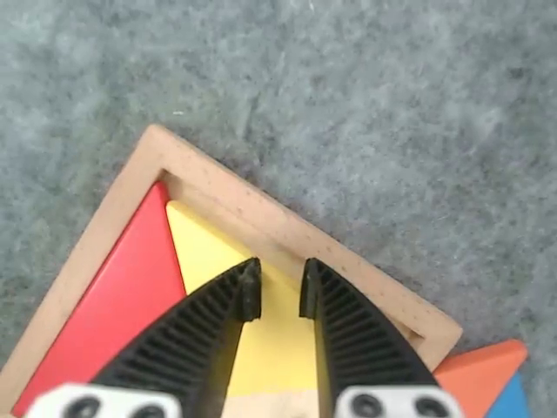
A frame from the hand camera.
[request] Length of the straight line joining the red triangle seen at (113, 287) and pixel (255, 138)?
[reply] 65 millimeters.
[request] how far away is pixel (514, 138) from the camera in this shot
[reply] 128 millimeters.
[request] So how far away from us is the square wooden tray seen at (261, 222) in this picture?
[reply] 122 millimeters.
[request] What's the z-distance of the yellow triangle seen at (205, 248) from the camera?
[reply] 123 millimeters.
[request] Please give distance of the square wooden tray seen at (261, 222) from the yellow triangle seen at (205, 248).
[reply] 19 millimeters.
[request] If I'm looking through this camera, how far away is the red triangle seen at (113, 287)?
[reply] 124 millimeters.
